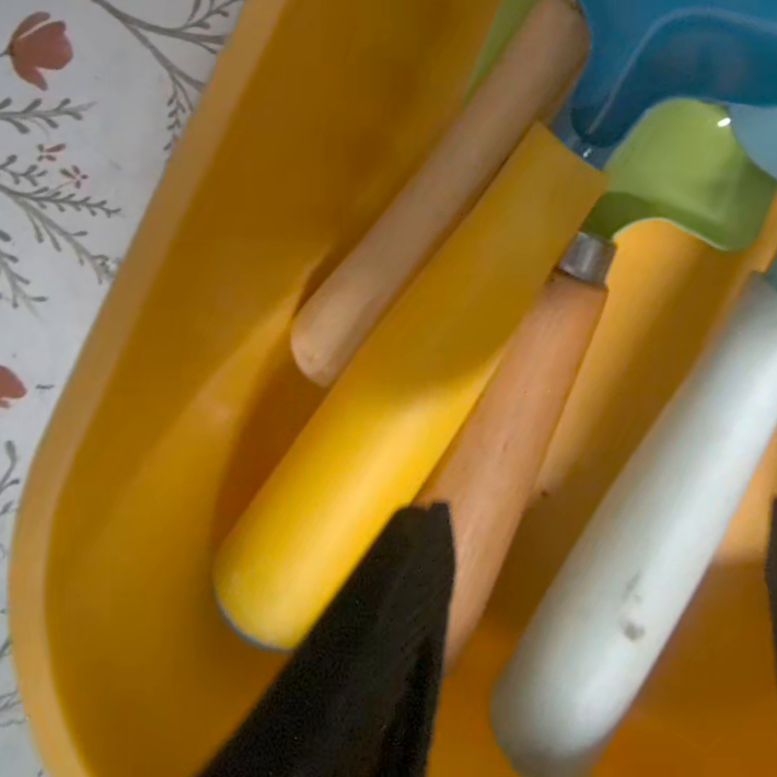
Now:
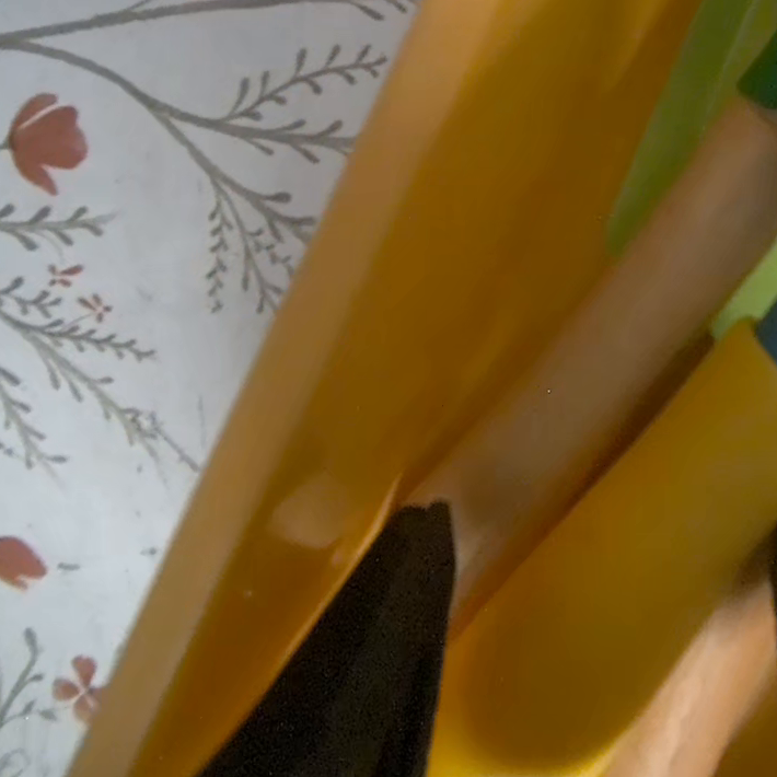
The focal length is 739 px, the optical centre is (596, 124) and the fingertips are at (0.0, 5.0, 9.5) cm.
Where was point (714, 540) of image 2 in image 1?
[528, 257]
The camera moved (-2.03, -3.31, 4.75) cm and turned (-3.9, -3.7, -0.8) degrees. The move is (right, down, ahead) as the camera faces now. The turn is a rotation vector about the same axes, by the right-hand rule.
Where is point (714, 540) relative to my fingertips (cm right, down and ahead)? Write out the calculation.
Match in image 1: (528, 257)
Lens distortion: small
With the camera's turn undone = (528, 257) rotated by (3.9, 3.7, 0.8) degrees = (575, 205)
Shift in y = 205 - 540 = -335 px
Pixels from centre = 205 - 124 = 81 px
Depth = (focal length * move down - pixels from centre * move ahead) / shift = (739 * (-3.31) - 81 * 4.75) / (-335) = (-2446.09 - 384.75) / (-335) = -2830.84 / (-335) = 8.5 cm
Right of the camera ≈ 1.3 cm
Down from the camera ≈ 4.5 cm
From the fingertips = (right, down, depth) - fingertips = (1.3, 4.5, 8.5) - (0.0, 5.0, 9.5) = (1.3, -0.5, -1.0) cm
Would the fingertips close on that exact spot? yes
